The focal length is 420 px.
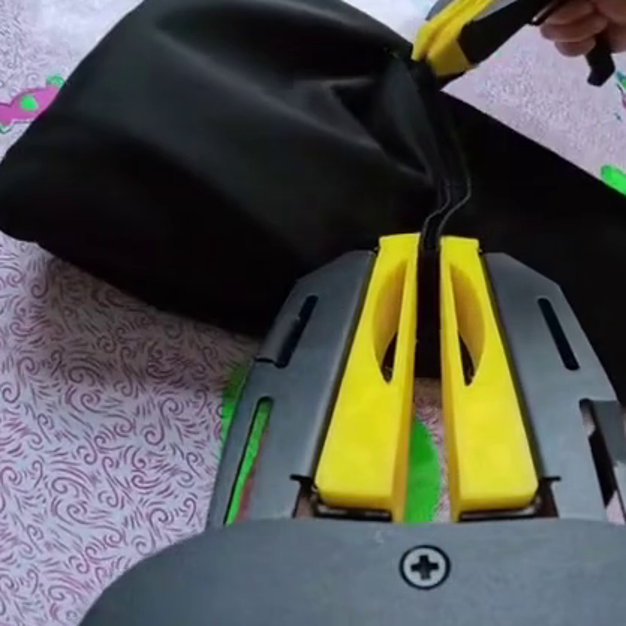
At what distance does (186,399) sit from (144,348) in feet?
0.08

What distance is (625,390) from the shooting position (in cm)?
22.5

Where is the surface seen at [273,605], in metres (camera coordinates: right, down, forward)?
(-0.008, 0.038, 0.050)

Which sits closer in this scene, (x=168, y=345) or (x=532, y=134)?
(x=168, y=345)

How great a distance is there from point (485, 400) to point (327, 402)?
30mm

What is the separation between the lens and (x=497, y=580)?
4.6 centimetres

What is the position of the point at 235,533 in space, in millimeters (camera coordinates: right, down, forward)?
(-13, 32, 59)

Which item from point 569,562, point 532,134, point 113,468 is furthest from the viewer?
point 532,134

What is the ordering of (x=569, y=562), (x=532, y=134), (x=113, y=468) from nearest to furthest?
(x=569, y=562), (x=113, y=468), (x=532, y=134)

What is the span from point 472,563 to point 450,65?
0.21 metres

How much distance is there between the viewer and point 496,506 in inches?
2.43

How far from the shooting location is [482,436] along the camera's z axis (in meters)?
0.07

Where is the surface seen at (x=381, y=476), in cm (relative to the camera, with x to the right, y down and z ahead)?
(1.0, 2.7, 6.8)

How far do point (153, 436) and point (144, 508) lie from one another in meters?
0.03

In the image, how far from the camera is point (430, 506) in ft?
0.57

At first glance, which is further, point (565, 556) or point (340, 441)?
point (340, 441)

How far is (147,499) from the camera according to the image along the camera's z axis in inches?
5.85

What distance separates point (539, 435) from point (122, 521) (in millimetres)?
145

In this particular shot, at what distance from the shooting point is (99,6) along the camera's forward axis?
0.21m

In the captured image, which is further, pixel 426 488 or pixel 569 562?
pixel 426 488

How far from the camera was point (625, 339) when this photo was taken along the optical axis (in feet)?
0.77

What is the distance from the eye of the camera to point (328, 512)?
0.07 m
